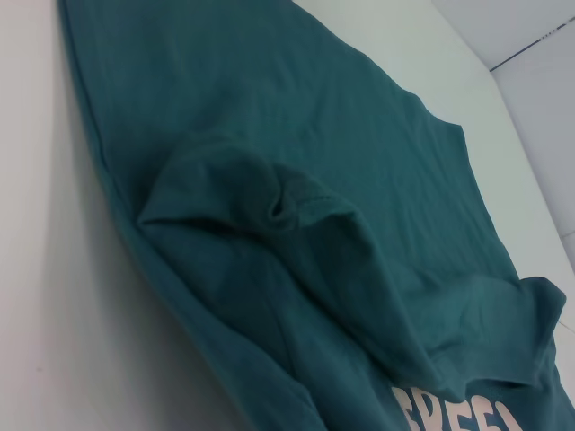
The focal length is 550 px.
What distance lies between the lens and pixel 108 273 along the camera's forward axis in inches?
8.29

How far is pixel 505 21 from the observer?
98.1 cm

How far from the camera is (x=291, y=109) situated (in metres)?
0.383

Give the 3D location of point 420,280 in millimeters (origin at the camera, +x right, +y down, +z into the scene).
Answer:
(104, 47, 413)

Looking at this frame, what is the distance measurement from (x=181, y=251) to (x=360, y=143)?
24.7 cm

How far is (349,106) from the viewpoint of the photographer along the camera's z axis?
0.462m

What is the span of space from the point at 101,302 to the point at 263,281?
0.082 metres

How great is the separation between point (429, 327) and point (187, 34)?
9.80 inches

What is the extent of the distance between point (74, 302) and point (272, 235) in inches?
4.19

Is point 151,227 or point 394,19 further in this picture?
point 394,19

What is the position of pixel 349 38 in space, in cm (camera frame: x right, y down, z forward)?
(6.6, -17.8, 54.1)

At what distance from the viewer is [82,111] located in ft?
0.780

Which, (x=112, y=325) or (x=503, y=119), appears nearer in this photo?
(x=112, y=325)

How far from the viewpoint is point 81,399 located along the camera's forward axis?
0.596 ft

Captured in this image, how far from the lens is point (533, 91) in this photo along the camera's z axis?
1000 mm

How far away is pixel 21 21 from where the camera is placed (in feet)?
0.771

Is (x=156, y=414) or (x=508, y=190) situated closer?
(x=156, y=414)
